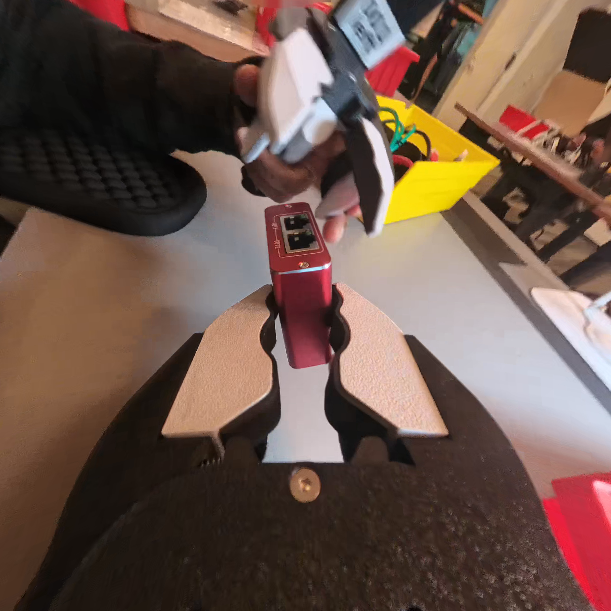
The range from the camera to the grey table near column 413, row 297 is 0.308 m.
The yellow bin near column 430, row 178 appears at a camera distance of 0.343 m.
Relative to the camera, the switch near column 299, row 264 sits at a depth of 0.094 m.
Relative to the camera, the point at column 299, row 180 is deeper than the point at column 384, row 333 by 0.111 m.
